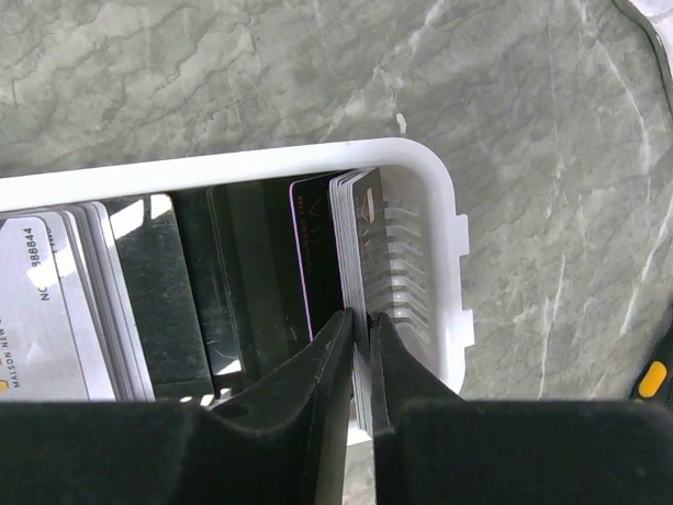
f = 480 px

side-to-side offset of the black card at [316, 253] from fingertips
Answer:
Left 17 millimeters
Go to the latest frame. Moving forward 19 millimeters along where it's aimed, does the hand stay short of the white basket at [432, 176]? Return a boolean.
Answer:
True
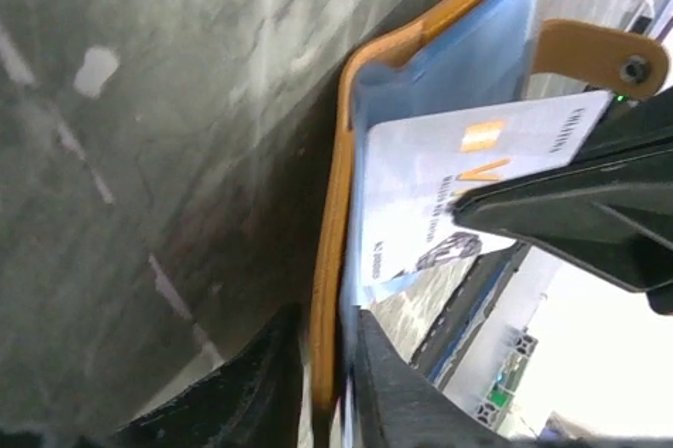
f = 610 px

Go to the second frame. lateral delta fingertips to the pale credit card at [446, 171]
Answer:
Right 29 millimeters
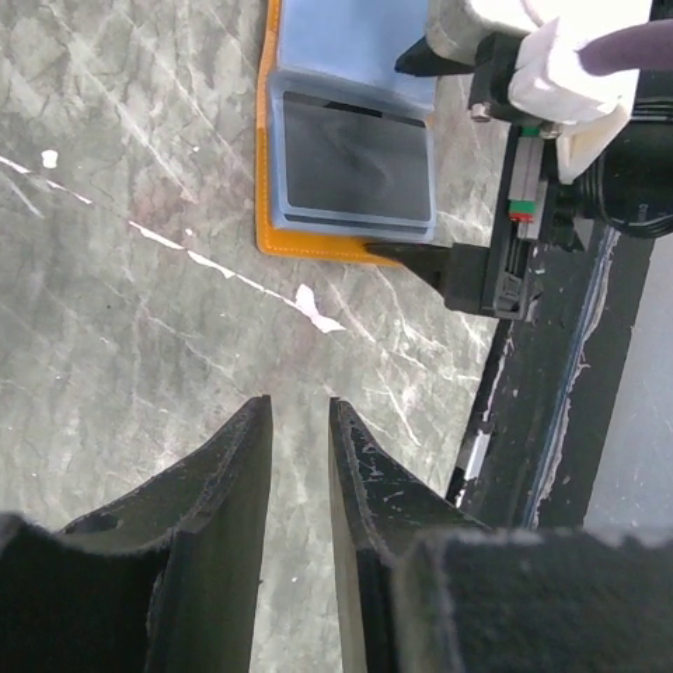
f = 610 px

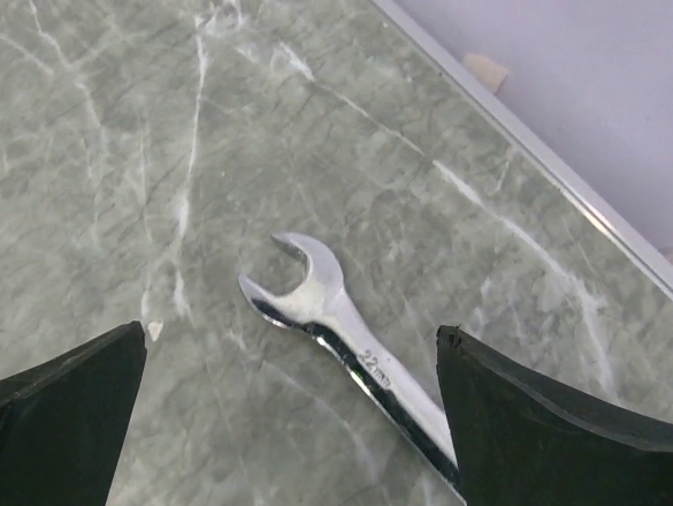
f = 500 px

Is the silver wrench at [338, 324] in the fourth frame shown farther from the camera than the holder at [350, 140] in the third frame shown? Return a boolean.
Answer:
False
